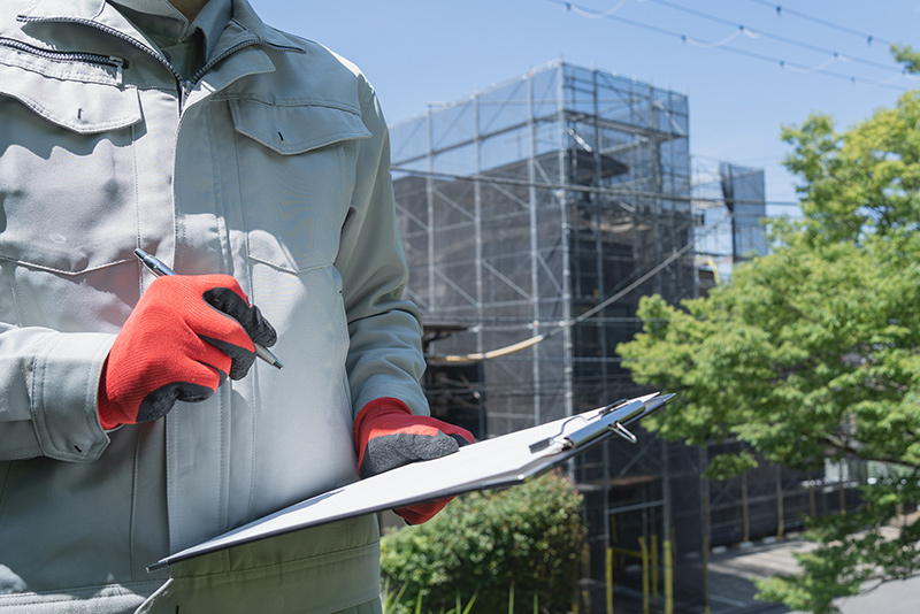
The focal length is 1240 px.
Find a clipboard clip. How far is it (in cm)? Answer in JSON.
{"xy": [606, 423], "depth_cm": 86.6}
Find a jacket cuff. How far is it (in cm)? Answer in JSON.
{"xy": [69, 396], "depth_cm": 85.1}
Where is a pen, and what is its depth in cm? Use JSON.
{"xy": [167, 270], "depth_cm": 89.1}
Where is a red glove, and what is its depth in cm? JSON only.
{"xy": [179, 346], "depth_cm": 85.3}
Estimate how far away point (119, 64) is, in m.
0.940
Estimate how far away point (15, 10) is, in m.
0.931
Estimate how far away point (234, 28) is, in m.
1.013
